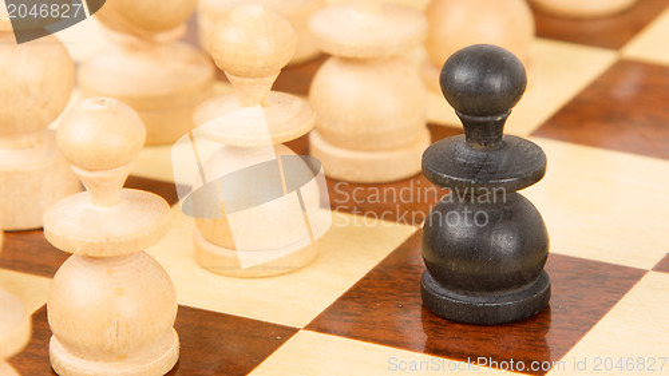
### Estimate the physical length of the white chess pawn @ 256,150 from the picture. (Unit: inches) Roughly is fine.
2 in

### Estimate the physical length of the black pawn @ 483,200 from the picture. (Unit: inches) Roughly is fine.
2 in

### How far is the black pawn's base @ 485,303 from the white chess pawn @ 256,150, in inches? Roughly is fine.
2 in

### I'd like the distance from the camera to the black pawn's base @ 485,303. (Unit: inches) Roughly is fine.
13 in

